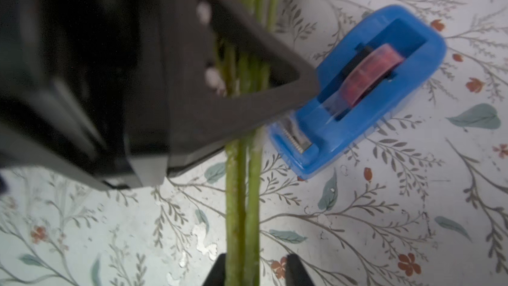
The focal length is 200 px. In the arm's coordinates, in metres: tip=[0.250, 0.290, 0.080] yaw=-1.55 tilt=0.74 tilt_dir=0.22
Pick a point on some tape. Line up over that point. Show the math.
Tape: pixel (372, 68)
Going straight down, the gripper lands at: (259, 266)
Gap right in the picture: about 0.065 m
Gap up in the picture: about 0.100 m
Picture right, in the arm's axes = (cos(yaw), sin(yaw)) = (cos(-1.55), sin(-1.55)) = (0.021, -1.000)
Picture up, in the arm's axes = (-sin(yaw), cos(yaw)) = (1.000, 0.021)
Move = gap right * picture right + gap up * picture up = 0.065 * (0.021, -1.000) + 0.100 * (1.000, 0.021) = (0.101, -0.063) m
Target = tip + move = (0.250, 0.290) + (0.101, -0.063) = (0.351, 0.227) m
Distance to move = sqrt(0.101^2 + (-0.063)^2) = 0.119 m
Lined up before moving (within 0.02 m)? 0.119 >= 0.02, so no
